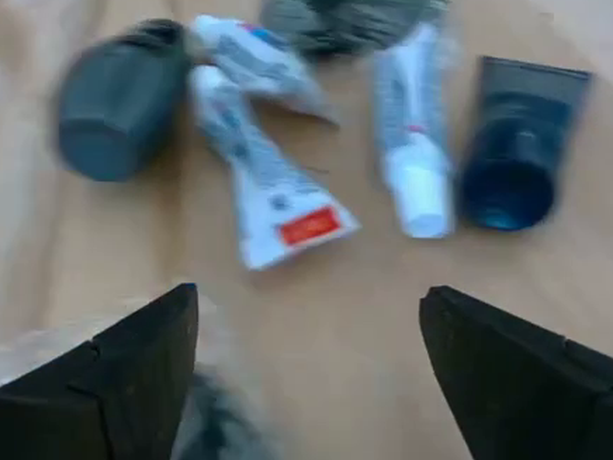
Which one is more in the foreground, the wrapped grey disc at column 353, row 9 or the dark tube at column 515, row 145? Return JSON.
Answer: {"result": "dark tube"}
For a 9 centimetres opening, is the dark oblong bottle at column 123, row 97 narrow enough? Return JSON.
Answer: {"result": true}
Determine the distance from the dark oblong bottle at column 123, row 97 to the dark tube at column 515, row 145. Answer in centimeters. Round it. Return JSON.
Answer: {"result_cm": 13}
